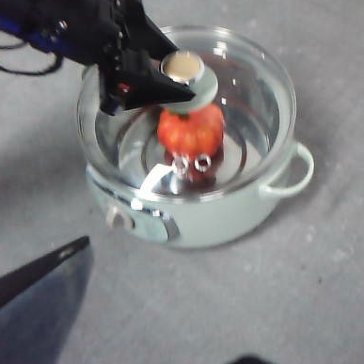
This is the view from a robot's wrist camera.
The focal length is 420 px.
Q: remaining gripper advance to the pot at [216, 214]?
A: Approximately 27.0 cm.
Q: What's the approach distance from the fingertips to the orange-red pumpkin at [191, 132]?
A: Approximately 34.9 cm.
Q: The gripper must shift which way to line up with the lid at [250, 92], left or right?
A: Right.
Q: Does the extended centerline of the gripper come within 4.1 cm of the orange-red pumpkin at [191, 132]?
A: No.
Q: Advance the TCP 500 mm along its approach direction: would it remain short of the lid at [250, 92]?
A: No.
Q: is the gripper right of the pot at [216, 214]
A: Yes.
